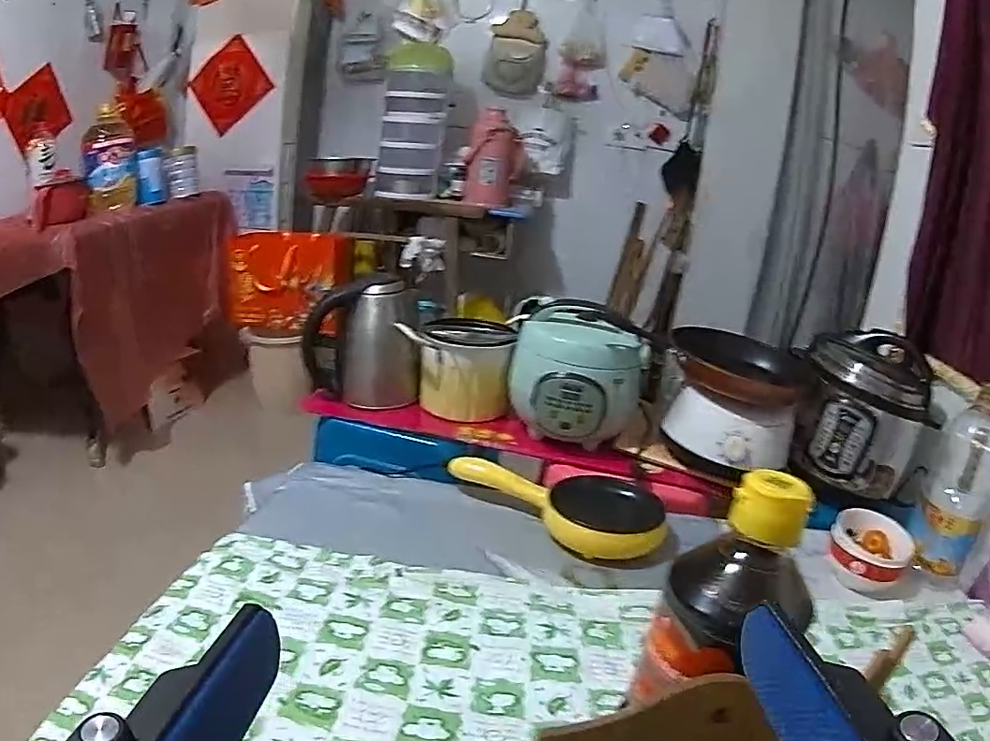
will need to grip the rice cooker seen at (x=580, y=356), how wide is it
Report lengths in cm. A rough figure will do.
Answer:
21 centimetres
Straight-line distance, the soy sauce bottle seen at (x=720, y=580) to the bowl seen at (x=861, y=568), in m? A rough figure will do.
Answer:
0.52 metres
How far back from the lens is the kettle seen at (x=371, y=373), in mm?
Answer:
976 millimetres
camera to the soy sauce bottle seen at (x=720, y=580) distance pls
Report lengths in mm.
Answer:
234 millimetres
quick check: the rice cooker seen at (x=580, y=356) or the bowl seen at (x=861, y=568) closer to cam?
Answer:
The bowl
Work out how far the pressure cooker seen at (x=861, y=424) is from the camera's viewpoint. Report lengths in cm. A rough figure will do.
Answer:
81 centimetres
